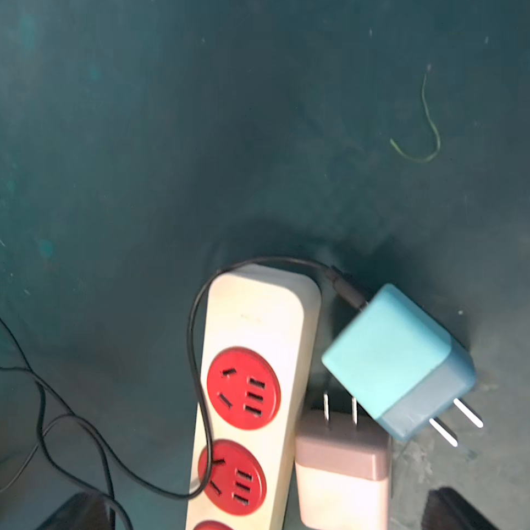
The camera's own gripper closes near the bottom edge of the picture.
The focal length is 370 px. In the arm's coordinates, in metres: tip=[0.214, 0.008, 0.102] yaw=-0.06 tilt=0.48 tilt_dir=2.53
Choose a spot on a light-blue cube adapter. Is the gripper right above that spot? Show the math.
Light-blue cube adapter: at (398, 361)
Spot straight below the gripper: (344, 379)
Gap right in the picture ≈ 0.025 m
Gap up in the picture ≈ 0.022 m
Picture right, in the arm's axes = (cos(yaw), sin(yaw)) = (cos(-0.06), sin(-0.06)) = (0.998, -0.060)
Picture up, in the arm's axes = (-sin(yaw), cos(yaw)) = (0.060, 0.998)
Move = gap right · picture right + gap up · picture up = 0.025 · (0.998, -0.060) + 0.022 · (0.060, 0.998) = (0.026, 0.020) m
Goal = tip + move = (0.214, 0.008) + (0.026, 0.020) = (0.240, 0.028) m
Length of the move = √(0.026² + 0.020²) = 0.033 m
Lined up (within 0.02 m)? 0.033 ≥ 0.02, so no
